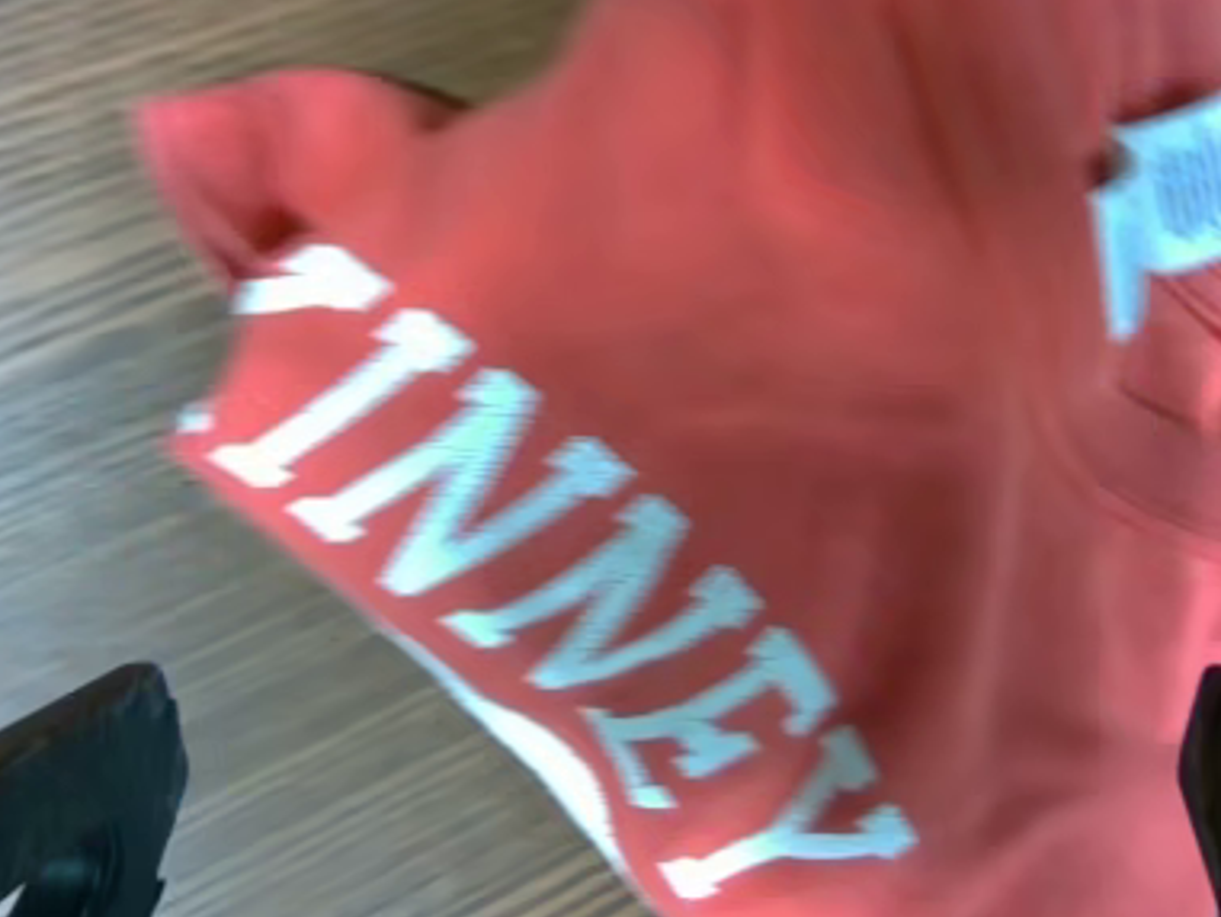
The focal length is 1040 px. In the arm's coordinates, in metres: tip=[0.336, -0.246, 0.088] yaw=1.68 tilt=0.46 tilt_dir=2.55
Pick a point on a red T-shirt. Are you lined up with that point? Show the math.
Red T-shirt: at (684, 408)
Going straight down, the gripper lands at: (565, 545)
Offset right in the image ≈ 0.017 m
Offset up in the image ≈ 0.018 m
Image right, in the arm's axes = (cos(yaw), sin(yaw)) = (cos(1.68), sin(1.68)) = (-0.109, 0.994)
Image up, in the arm's axes = (-sin(yaw), cos(yaw)) = (-0.994, -0.109)
Move = offset right × image right + offset up × image up = 0.017 × (-0.109, 0.994) + 0.018 × (-0.994, -0.109) = (-0.020, 0.015) m
Target = tip + move = (0.336, -0.246) + (-0.020, 0.015) = (0.316, -0.231) m
Length of the move = √((-0.020)² + 0.015²) = 0.025 m
Lined up (within 0.02 m)? 0.025 ≥ 0.02, so no
